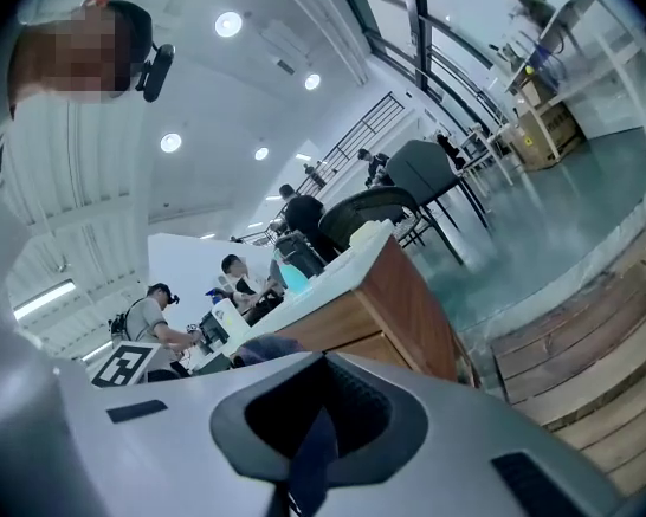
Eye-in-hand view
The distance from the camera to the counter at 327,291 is 0.8ft.
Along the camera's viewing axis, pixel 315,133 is 18.8ft out.
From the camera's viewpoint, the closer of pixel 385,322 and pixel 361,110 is pixel 385,322.
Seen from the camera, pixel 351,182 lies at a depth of 19.1ft.
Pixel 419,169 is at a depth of 3.6ft.
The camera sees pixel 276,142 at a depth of 17.7ft.
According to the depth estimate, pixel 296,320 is 1.0ft from the camera.
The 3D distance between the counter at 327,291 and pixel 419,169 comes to 4.2ft.
